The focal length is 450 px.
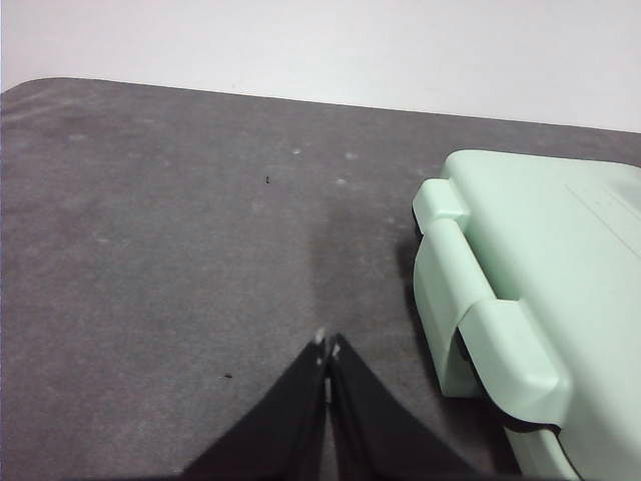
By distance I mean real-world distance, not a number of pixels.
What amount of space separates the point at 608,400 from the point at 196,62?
0.639 m

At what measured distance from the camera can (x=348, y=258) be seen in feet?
1.177

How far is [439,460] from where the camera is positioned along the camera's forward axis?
0.223 ft

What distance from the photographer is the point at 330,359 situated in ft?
0.343

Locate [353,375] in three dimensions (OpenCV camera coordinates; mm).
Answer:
(5, 28, 95)

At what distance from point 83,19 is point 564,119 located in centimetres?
71.5

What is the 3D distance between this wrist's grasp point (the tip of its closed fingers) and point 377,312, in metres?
0.189

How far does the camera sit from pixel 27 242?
330 mm

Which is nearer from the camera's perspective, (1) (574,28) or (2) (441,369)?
(2) (441,369)

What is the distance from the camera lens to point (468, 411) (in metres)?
0.250

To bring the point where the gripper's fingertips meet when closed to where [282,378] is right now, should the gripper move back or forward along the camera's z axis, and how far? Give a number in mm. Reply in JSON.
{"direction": "back", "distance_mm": 27}

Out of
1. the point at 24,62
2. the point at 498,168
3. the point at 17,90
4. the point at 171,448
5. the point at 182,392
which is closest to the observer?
the point at 171,448

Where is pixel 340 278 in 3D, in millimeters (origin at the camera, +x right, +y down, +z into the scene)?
(9, 28, 336)

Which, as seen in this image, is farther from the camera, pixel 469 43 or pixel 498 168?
pixel 469 43

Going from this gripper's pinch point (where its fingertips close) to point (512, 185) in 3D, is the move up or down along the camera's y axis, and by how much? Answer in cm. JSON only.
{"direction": "up", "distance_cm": 6.5}

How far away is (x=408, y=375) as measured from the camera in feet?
0.874

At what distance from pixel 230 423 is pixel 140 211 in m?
0.217

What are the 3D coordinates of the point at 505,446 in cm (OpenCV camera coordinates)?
(9.1, 10.6, 23.5)

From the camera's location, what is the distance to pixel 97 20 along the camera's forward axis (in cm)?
60.5

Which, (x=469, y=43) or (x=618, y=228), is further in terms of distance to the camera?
(x=469, y=43)

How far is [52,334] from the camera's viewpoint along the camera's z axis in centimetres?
26.3

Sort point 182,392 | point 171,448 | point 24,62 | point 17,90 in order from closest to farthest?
point 171,448 → point 182,392 → point 17,90 → point 24,62

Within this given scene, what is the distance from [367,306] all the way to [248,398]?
4.17 inches

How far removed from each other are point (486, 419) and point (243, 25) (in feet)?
1.882

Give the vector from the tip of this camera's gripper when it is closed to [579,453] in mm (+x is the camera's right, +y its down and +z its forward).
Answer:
(91, 48, 43)

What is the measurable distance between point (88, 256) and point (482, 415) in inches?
10.95

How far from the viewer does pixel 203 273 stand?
12.72 inches
